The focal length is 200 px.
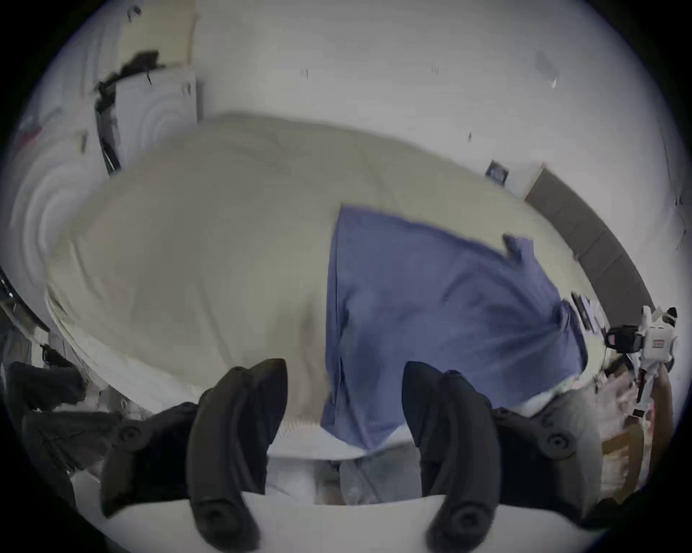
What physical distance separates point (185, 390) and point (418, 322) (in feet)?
0.903

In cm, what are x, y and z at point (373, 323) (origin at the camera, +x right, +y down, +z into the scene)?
(3.0, 5.2, 22.4)

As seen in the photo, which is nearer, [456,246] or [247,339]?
[247,339]

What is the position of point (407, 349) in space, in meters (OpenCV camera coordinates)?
(0.068, 0.081, 0.214)

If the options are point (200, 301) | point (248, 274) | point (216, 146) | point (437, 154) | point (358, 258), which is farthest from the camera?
point (437, 154)

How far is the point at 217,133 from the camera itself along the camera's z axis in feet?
1.657

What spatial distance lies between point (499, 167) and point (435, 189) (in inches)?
38.83

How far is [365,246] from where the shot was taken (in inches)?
11.55

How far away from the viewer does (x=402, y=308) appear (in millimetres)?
243

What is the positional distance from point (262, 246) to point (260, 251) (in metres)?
0.010

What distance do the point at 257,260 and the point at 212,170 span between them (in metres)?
0.298

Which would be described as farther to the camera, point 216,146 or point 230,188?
point 216,146

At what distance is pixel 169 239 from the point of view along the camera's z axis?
222 mm

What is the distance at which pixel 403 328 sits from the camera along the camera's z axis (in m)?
0.228

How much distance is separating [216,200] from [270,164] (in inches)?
6.57

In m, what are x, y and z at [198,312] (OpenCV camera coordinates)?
(-0.159, 0.038, 0.181)

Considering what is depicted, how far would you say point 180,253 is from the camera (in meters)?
0.214

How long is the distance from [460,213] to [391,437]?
1.654 ft

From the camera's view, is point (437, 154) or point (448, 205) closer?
point (448, 205)

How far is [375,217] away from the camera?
338 millimetres

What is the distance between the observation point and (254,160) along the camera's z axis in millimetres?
394

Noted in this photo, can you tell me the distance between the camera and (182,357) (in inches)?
5.97

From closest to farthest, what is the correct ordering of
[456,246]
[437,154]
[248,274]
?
[248,274] < [456,246] < [437,154]
